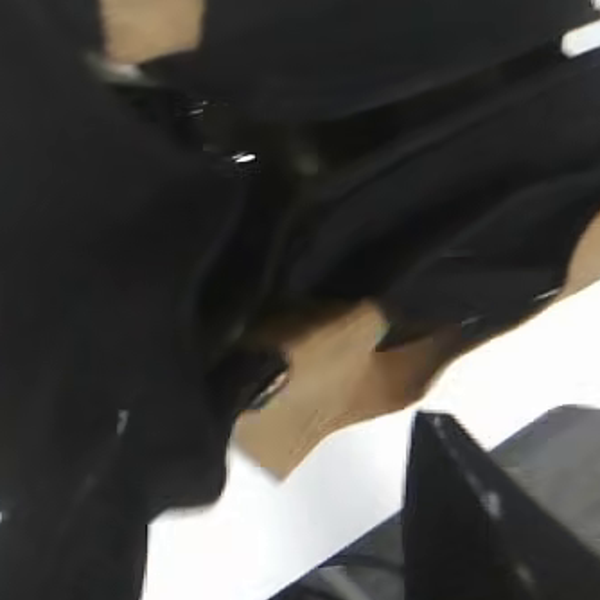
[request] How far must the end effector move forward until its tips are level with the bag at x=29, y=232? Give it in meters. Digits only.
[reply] 0.104
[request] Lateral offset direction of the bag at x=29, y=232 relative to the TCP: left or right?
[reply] left
